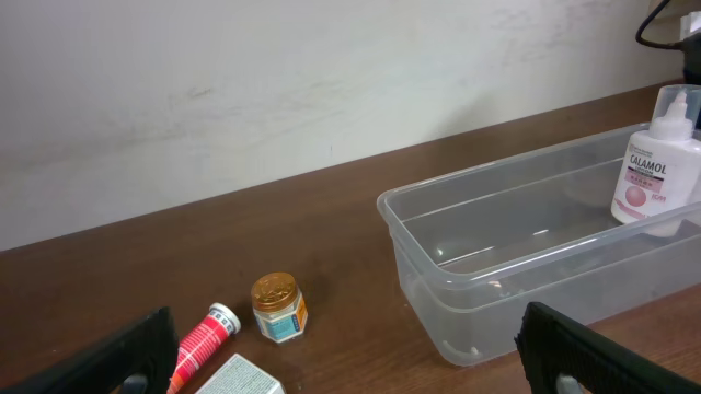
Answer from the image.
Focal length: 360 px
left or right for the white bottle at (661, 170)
right

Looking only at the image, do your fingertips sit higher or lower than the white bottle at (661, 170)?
lower

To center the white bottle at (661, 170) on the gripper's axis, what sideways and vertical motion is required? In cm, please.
28.9 cm right, 4.9 cm down

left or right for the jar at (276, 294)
left

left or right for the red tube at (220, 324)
left

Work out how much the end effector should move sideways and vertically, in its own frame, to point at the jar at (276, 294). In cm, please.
6.2 cm left, 13.0 cm down

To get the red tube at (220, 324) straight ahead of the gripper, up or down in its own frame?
down

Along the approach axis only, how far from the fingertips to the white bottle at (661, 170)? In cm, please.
approximately 23.7 cm

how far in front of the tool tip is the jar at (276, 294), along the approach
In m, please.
approximately 0.158 m

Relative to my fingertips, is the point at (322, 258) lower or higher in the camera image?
higher

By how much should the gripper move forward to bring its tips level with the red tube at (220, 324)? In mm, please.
approximately 157 mm

